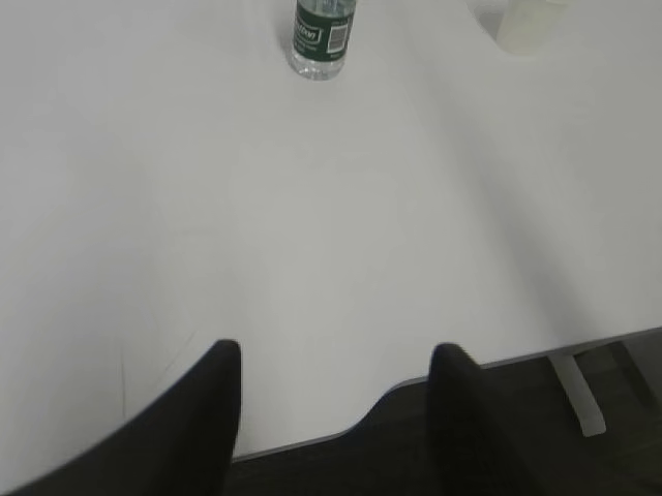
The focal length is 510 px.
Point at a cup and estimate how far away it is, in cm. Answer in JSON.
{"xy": [522, 26], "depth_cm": 57.7}
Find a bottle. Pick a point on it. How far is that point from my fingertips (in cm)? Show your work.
Where the fingertips would meet: at (341, 364), depth ≈ 12.0 cm
Bottle: at (323, 39), depth ≈ 48.0 cm
Ahead = object depth - fingertip depth = 48.0 - 12.0 = 36.0 cm
Right of the fingertips ≈ -1.0 cm
Down from the fingertips ≈ -21.1 cm
Distance = √(ahead² + right² + down²) = √(36.0² + (-1.0)² + (-21.1)²) = 41.7 cm
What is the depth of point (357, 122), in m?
0.500
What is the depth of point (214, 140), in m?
0.460
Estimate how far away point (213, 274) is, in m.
0.381
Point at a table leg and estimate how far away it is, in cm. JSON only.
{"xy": [580, 398], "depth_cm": 107.8}
